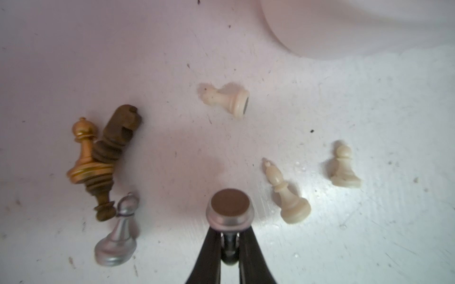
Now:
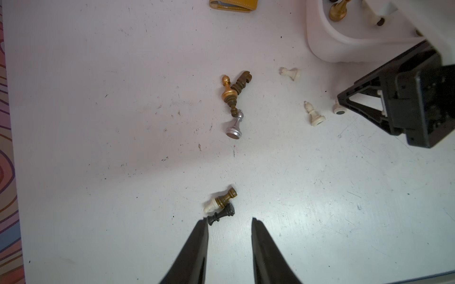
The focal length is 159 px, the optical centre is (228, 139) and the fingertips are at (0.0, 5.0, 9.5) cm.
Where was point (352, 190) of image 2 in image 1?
out of view
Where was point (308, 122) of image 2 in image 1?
[274, 203]
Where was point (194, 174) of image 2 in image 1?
out of view
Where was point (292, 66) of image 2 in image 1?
[229, 77]
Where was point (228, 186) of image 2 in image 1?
out of view
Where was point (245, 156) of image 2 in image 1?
[158, 273]
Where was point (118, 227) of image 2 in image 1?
out of view
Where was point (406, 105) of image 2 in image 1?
out of view
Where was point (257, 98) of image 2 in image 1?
[163, 159]
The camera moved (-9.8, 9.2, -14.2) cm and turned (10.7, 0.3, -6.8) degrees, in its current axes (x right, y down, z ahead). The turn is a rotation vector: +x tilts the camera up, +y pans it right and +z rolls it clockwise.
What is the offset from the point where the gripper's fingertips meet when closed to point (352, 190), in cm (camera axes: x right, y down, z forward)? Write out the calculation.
In image 1: out of view, so can't triangulate
Depth ≈ 23.5 cm
Right of the camera ≈ 18.4 cm
Down from the camera ≈ 7.0 cm
Offset = (right, down, depth) - fingertips = (18.4, 7.0, 23.5) - (0.0, 5.0, 9.5) = (18.4, 2.0, 14.0) cm
Would the fingertips close on that exact spot? no
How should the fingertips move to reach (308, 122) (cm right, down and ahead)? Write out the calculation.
In image 1: (274, 203)
Lens distortion: small
Without the rotation = (274, 203) rotated by (-10.7, -0.3, 6.8) degrees = (267, 246)
Parallax in y = 246 - 122 = 124 px
Pixels from centre = 246 - 139 = 107 px
Depth = (focal length × move down - pixels from centre × move ahead) / parallax = (159 × 9.2 - 107 × (-14.2)) / 124 = (1462.8 - (-1519.4)) / 124 = 2982.2 / 124 = 24.0 cm
Right of the camera ≈ 12.1 cm
Down from the camera ≈ -2.4 cm
Offset = (right, down, depth) - fingertips = (12.1, -2.4, 24.0) - (0.0, 5.0, 9.5) = (12.1, -7.4, 14.5) cm
Would the fingertips close on that exact spot? no
